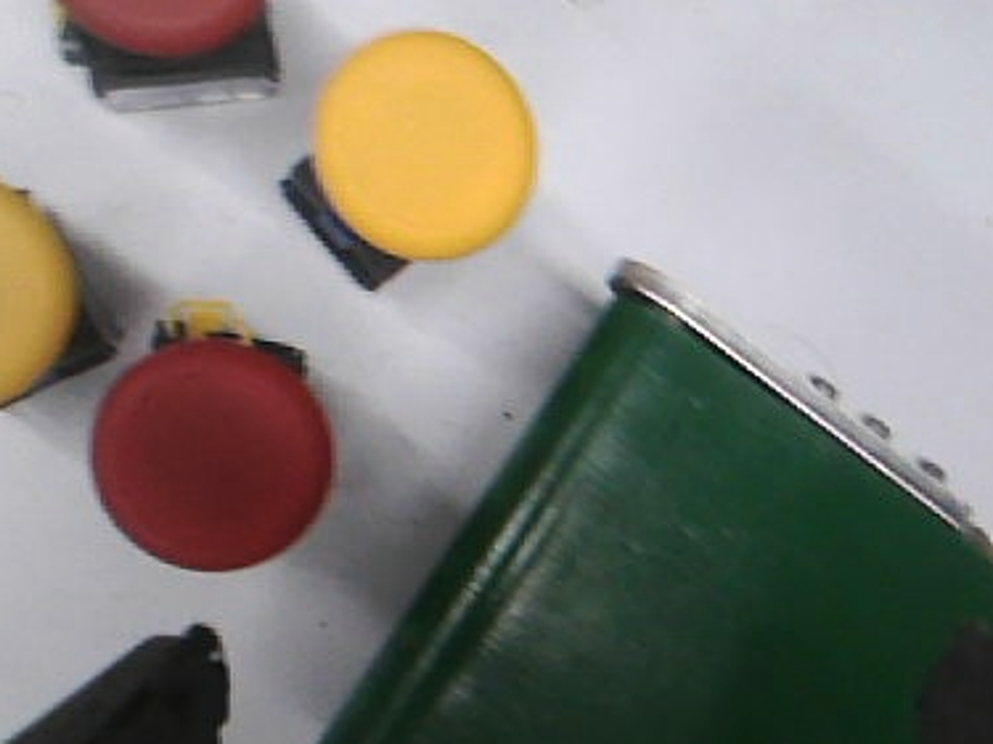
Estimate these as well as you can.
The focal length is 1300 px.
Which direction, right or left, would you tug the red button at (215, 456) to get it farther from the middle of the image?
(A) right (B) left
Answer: (B) left
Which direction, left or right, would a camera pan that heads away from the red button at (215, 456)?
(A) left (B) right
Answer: (B) right
